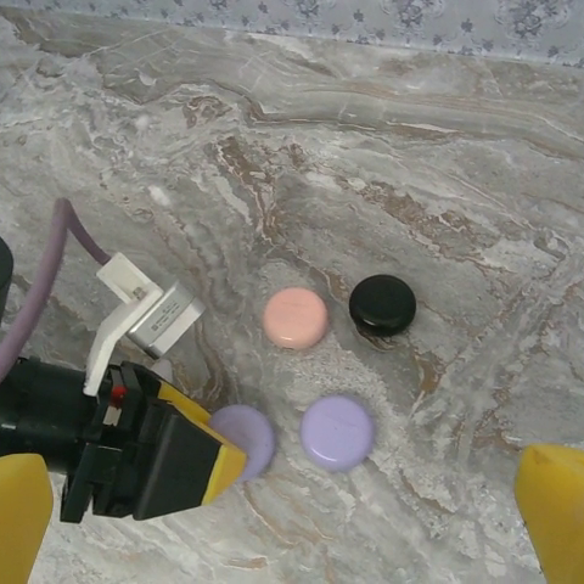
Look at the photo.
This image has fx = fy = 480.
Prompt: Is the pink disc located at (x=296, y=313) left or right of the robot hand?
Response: right

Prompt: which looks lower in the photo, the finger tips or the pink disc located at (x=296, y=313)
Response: the finger tips

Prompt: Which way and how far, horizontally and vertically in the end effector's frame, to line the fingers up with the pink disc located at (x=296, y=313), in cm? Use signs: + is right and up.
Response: (1.4, -9.4)

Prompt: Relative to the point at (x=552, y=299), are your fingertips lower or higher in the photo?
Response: lower

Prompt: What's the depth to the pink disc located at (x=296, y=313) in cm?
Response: 35.7

